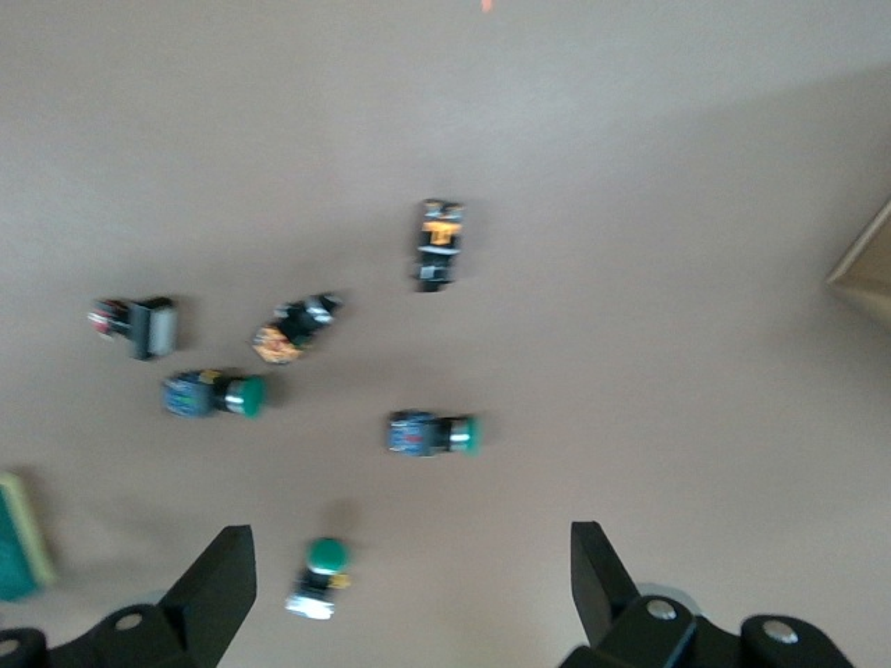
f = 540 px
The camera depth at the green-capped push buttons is 19.3 inches.
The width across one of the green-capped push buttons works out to 1.6 inches.
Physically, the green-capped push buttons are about 3.3 inches in length.
